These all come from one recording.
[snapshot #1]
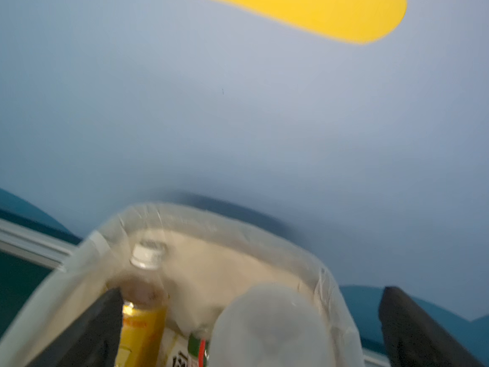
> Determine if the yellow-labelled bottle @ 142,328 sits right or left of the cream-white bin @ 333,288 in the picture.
Left
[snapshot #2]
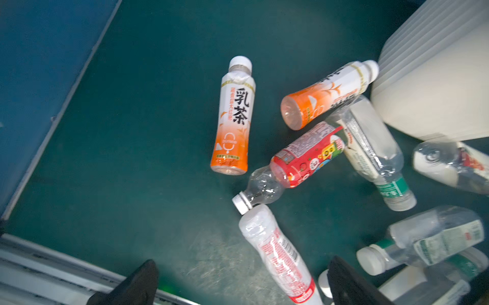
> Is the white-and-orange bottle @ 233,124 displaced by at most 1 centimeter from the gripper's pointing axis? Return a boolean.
False
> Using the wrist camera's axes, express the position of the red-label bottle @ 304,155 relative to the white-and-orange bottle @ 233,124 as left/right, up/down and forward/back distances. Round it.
11 centimeters right / 5 centimeters down / 0 centimeters back
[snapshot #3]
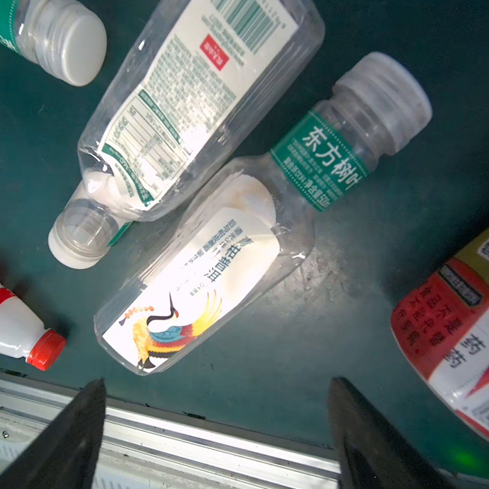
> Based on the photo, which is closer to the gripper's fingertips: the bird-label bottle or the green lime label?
The bird-label bottle
